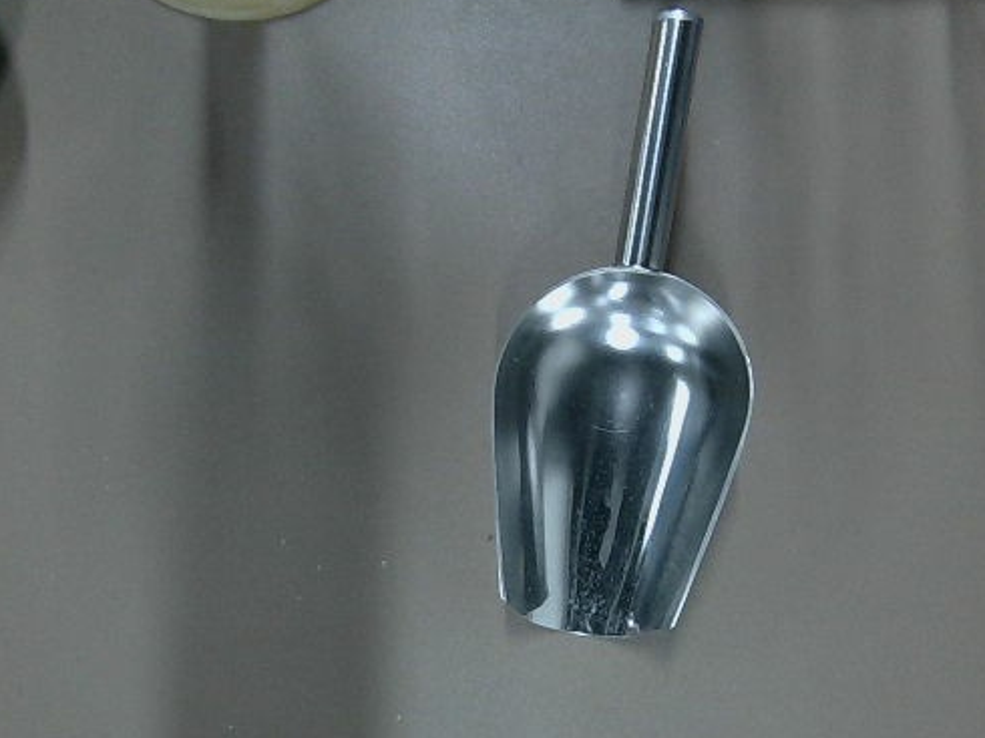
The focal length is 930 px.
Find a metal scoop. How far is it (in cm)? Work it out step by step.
Position in the image: (626, 383)
Edges: (521, 321), (730, 321)
Size in the image = 730 - 521 = 209 px
Physical size ≈ 7.7 cm
Distance = focal length · physical size / size in the image = 930 · 7.7 / 209 = 34.3 cm
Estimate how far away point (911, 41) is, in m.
0.392
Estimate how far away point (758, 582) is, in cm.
38.4
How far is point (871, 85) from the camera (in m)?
0.392
